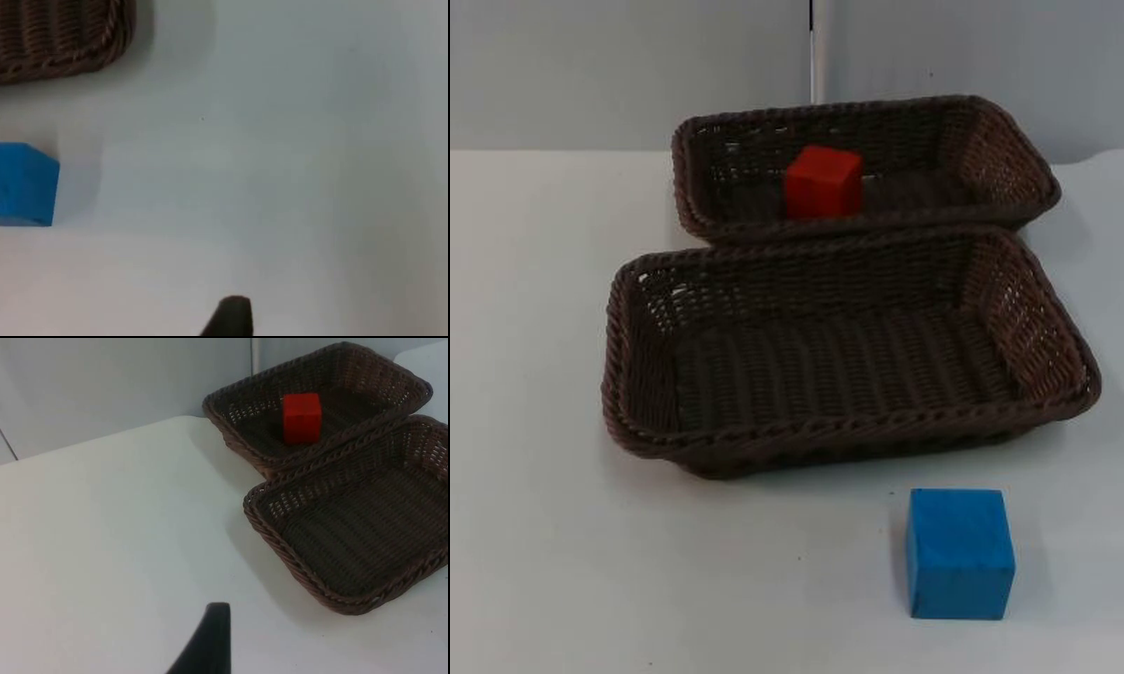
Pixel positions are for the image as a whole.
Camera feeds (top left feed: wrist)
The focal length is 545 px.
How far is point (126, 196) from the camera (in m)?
0.395
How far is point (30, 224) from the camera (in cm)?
38.5
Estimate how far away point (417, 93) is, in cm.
39.4
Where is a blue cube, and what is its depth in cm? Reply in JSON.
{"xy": [21, 185], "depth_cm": 35.4}
